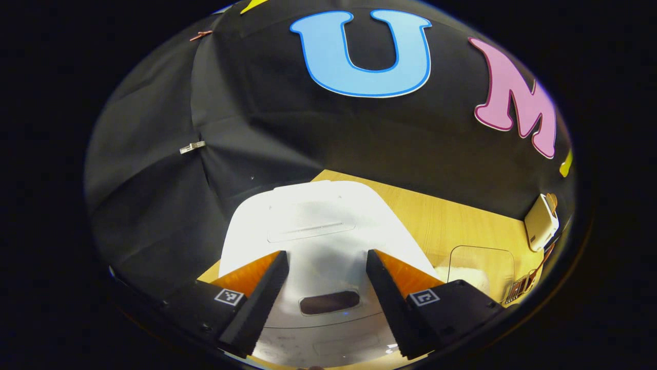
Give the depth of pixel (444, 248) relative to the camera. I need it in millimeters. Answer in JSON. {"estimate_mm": 331}
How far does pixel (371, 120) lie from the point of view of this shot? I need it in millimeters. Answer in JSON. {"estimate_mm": 376}
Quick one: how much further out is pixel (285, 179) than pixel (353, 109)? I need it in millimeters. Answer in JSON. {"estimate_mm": 341}
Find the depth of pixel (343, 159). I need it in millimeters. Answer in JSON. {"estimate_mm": 553}
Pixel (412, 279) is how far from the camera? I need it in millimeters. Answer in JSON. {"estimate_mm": 92}
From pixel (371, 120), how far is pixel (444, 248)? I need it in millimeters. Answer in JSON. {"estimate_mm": 431}
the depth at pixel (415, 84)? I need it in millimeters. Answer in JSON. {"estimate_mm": 245}
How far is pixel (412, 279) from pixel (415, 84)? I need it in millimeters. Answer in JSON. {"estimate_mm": 383}
